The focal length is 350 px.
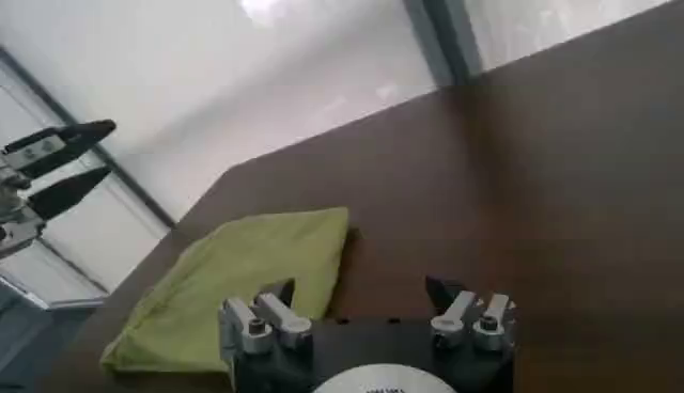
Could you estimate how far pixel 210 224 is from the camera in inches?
25.96

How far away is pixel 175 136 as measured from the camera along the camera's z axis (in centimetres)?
97.2

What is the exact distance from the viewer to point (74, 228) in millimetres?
1290

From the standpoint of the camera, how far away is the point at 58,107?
3.220 ft

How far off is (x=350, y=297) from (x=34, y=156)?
0.861 ft

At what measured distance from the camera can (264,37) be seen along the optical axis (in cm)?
75.9

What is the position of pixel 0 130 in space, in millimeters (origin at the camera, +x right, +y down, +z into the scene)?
(-1064, -218, 1067)

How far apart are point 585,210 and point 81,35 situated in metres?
1.088

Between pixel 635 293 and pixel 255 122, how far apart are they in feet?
2.719

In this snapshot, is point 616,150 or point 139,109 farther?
point 139,109

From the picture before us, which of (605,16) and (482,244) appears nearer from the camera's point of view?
(482,244)

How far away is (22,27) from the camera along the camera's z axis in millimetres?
851

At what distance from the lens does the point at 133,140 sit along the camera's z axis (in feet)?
3.298

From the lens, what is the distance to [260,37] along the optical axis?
761 mm

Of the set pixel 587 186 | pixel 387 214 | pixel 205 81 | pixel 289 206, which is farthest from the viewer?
pixel 205 81

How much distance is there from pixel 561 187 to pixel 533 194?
0.024 m

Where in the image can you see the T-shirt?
(242, 281)

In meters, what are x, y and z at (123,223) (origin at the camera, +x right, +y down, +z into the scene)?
(-0.785, 0.079, 1.226)
